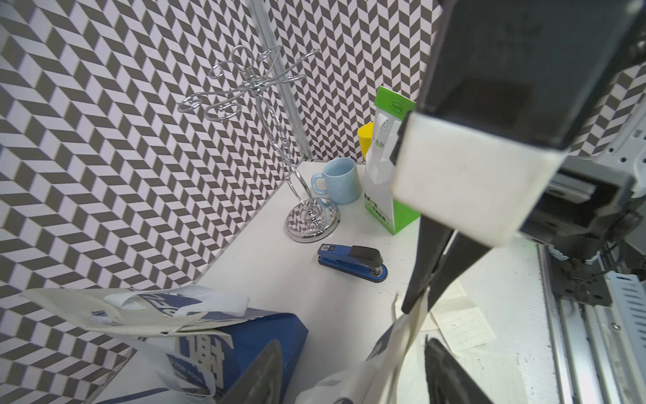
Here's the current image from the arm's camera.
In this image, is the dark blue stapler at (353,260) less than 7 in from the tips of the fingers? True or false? false
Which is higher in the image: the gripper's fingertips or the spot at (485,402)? the gripper's fingertips
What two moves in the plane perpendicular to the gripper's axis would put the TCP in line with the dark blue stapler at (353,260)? 0.9 in to the right, 7.4 in down
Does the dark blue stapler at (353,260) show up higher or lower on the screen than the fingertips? higher
